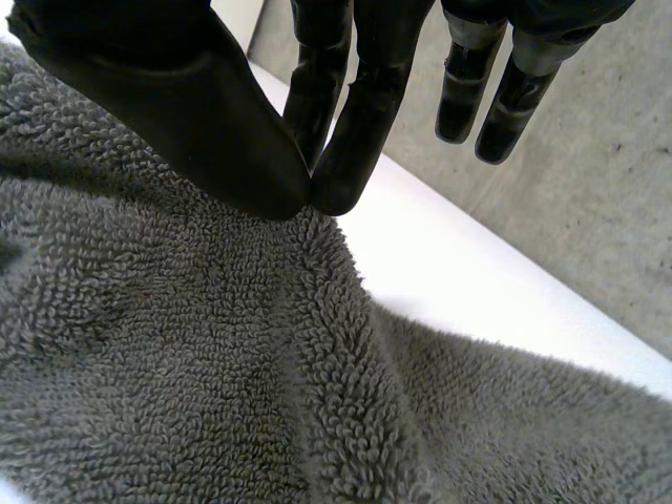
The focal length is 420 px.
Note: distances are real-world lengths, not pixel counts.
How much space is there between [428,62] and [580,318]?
0.39 meters

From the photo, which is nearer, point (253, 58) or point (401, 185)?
point (401, 185)

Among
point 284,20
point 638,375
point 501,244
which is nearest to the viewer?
point 638,375

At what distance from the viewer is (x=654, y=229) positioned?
16.56 inches

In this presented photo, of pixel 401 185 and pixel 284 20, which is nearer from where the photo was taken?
pixel 401 185

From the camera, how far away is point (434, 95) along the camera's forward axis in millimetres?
577

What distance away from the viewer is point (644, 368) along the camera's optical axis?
0.38 metres

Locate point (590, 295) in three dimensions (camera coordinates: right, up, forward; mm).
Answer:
(290, -53, 461)

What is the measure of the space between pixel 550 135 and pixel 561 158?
1.16 inches

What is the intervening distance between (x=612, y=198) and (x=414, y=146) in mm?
262

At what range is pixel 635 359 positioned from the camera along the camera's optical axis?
1.273ft

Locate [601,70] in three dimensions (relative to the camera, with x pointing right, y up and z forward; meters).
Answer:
(0.292, 0.193, 0.445)

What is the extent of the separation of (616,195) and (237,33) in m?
0.70

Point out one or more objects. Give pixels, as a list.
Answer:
- towel (211, 368)

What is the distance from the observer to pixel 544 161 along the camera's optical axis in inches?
19.19

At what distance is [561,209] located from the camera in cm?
47.8

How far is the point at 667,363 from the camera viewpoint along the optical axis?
15.95 inches

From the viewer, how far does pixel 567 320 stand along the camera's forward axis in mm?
399
